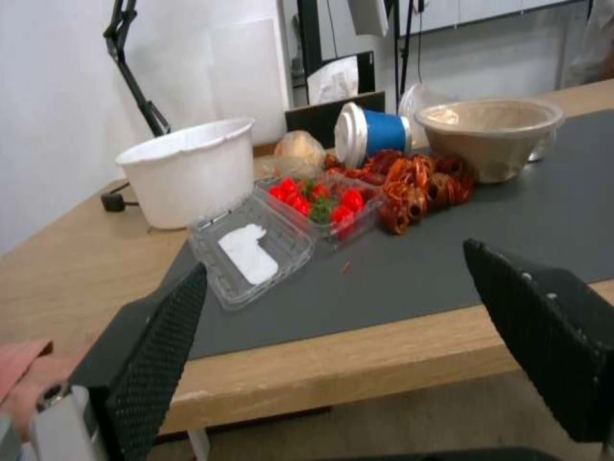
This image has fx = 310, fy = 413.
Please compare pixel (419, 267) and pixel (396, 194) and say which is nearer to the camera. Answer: pixel (419, 267)
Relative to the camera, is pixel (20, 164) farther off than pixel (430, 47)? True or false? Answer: false
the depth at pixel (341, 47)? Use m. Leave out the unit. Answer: 2.577
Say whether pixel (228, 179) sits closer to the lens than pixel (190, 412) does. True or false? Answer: false
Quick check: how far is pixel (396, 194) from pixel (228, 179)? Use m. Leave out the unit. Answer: 0.251
